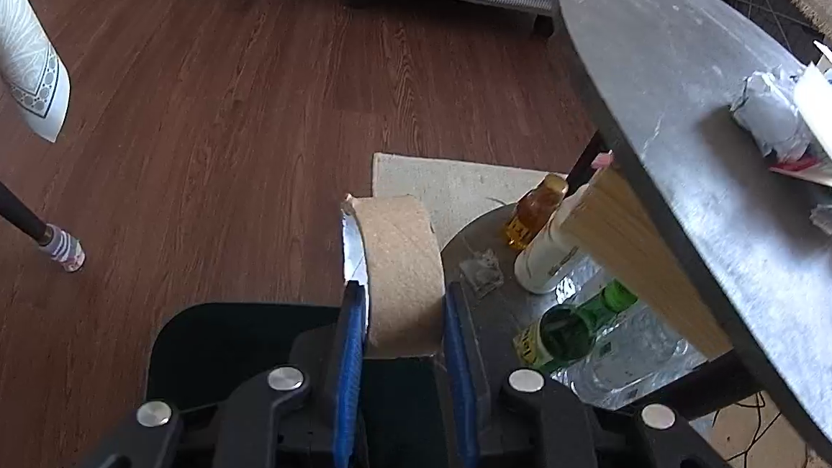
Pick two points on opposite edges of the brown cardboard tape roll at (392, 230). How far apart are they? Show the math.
Real size ~ 4.6 cm
Edge pixels: (388, 197), (401, 356)
Size in pixels = sqrt((401 - 388)**2 + (356 - 197)**2) = 160 px
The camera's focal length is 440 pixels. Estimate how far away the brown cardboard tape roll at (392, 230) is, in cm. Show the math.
Depth = focal length * real size / size in pixels = 440 * 4.6 / 160 = 12.6 cm
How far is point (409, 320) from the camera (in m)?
0.111
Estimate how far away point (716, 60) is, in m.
0.243
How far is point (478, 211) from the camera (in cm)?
79.0
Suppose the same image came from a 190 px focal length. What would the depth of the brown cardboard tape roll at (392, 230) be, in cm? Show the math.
Depth = focal length * real size / size in pixels = 190 * 4.6 / 160 = 5.5 cm
